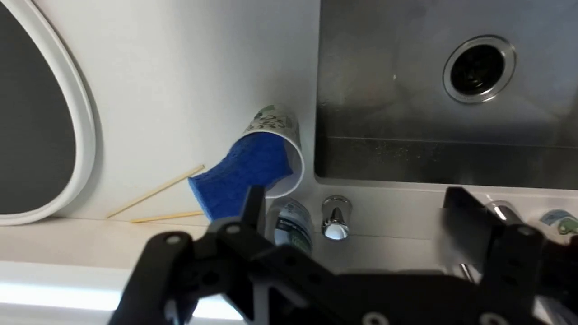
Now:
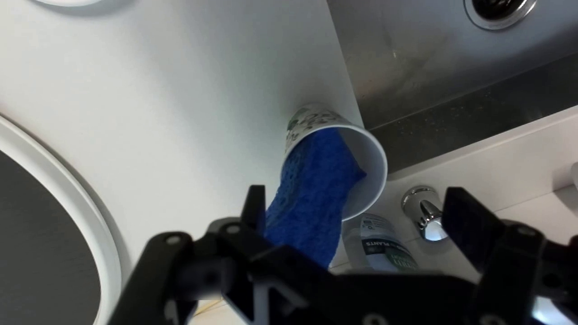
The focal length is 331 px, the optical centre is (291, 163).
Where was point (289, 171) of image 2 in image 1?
[234, 151]
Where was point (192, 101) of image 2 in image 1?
[192, 66]
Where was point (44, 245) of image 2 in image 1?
[39, 126]
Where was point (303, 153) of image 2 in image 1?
[248, 142]
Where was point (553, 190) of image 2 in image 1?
[435, 238]
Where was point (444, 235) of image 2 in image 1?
[337, 237]
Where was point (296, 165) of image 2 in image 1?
[240, 149]
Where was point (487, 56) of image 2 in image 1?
[445, 118]
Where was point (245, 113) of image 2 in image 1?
[229, 91]
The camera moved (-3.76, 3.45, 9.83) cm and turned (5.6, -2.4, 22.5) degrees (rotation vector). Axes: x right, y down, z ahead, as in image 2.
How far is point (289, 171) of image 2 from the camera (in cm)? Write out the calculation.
Same point in image 1: (234, 151)
Lens distortion: small
Without the rotation = (234, 151) rotated by (-5.6, 2.4, -22.5) degrees = (254, 203)
Parallax in x = 254 - 289 = -35 px
Pixels from centre = 254 - 291 = -37 px
Depth = (focal length * move right - pixels from centre * move ahead) / parallax = (331 * (-3.76) - (-37) * 9.83) / (-35) = (-1244.56 - (-363.71)) / (-35) = -880.85 / (-35) = 25.2 cm
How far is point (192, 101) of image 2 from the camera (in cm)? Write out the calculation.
Same point in image 1: (192, 66)
Lens distortion: small
Without the rotation = (192, 66) rotated by (-5.6, 2.4, -22.5) degrees = (186, 141)
Parallax in y = 141 - 101 = 40 px
Pixels from centre = 141 - 163 = -22 px
Depth = (focal length * move down - pixels from centre * move ahead) / parallax = (331 * 3.45 - (-22) * 9.83) / 40 = (1141.95 - (-216.26)) / 40 = 1358.21 / 40 = 34.0 cm
